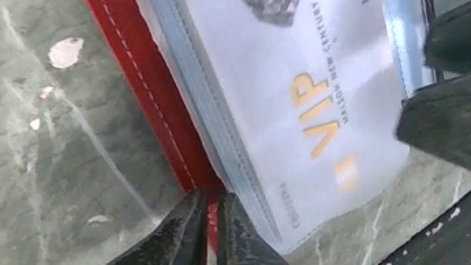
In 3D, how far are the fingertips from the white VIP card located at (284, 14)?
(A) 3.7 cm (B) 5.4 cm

(B)

